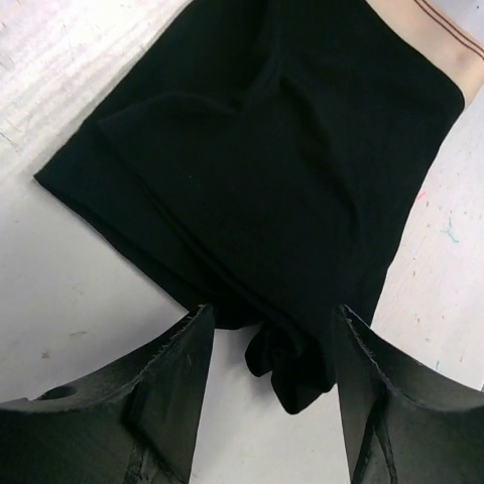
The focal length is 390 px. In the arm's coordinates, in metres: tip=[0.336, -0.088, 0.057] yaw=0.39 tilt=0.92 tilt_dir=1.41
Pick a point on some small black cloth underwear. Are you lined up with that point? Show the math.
Small black cloth underwear: at (269, 151)
Spot straight below the gripper: (223, 289)
Gap right in the picture ~ 0.025 m
Gap up in the picture ~ 0.066 m
Picture right, in the arm's axes = (cos(yaw), sin(yaw)) = (cos(0.39), sin(0.39)) = (0.925, 0.380)
Picture up, in the arm's axes = (-sin(yaw), cos(yaw)) = (-0.380, 0.925)
Move = gap right * picture right + gap up * picture up = 0.025 * (0.925, 0.380) + 0.066 * (-0.380, 0.925) = (-0.002, 0.071) m
Target = tip + move = (0.336, -0.088) + (-0.002, 0.071) = (0.334, -0.017) m
Length of the move = sqrt((-0.002)**2 + 0.071**2) = 0.071 m
Lined up (within 0.02 m)? 0.071 >= 0.02, so no
